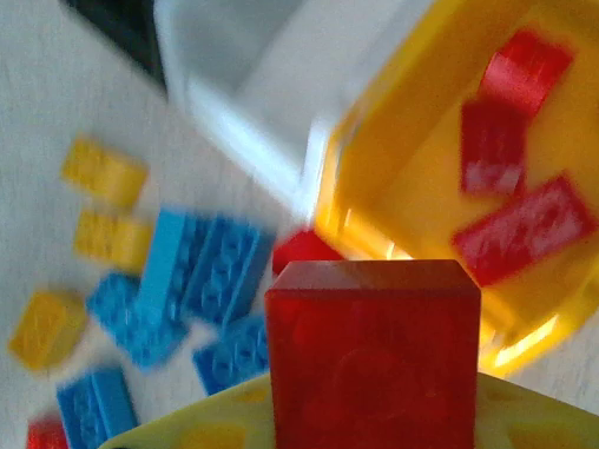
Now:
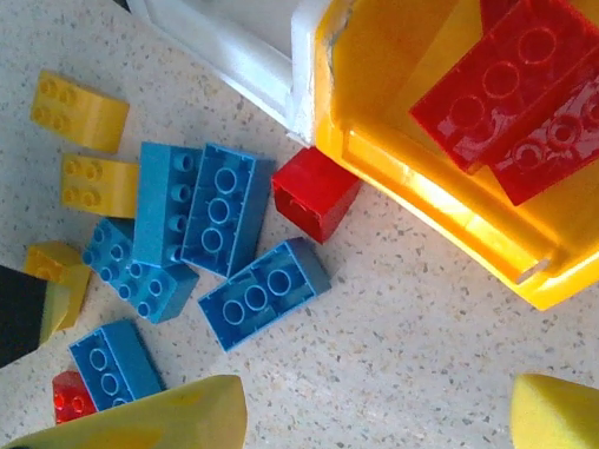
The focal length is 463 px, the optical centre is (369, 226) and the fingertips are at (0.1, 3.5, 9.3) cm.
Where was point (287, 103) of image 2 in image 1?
[295, 186]
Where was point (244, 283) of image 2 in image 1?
[235, 340]
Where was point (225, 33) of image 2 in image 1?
[249, 124]
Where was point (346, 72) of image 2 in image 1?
[348, 169]
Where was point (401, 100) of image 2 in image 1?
[389, 194]
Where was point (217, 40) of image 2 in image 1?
[241, 129]
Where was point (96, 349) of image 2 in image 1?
[81, 394]
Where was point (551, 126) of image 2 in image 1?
[511, 228]
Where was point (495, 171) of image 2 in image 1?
[467, 257]
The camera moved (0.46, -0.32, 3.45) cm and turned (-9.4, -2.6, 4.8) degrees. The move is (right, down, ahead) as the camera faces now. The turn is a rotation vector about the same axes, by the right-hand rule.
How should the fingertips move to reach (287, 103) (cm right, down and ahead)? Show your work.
In image 1: (295, 186)
Lens distortion: small, but there's too little parallax to triangulate reliably
Depth by eye ≈ 19.7 cm
Right of the camera = (x - centre x) * depth / focal length = (287 - 369) * 19.7 / 463 = -3.5 cm
Down from the camera = (y - centre y) * depth / focal length = (103 - 226) * 19.7 / 463 = -5.2 cm
From the fingertips = (right, down, depth) - fingertips = (-3.5, -5.2, 19.7) - (0.1, 3.5, 9.3) = (-3.6, -8.7, 10.4) cm
Between the fingers? no
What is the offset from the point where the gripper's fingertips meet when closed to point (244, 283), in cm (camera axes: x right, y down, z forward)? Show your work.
In image 1: (235, 340)
Lens distortion: small
Without the rotation = (235, 340) rotated by (9.4, 2.6, -4.8) degrees = (267, 271)
Disparity in x = 267 - 244 = 23 px
Pixels from centre = 267 - 369 = -102 px
Depth = (focal length * move right - pixels from centre * move ahead) / disparity = (463 * 0.46 - (-102) * 3.45) / 23 = (212.98 - (-351.9)) / 23 = 564.88 / 23 = 24.6 cm
Right of the camera = (x - centre x) * depth / focal length = (244 - 369) * 24.6 / 463 = -6.6 cm
Down from the camera = (y - centre y) * depth / focal length = (283 - 226) * 24.6 / 463 = 3.0 cm
From the fingertips = (right, down, depth) - fingertips = (-6.6, 3.0, 24.6) - (0.1, 3.5, 9.3) = (-6.7, -0.5, 15.3) cm
Between the fingers? no
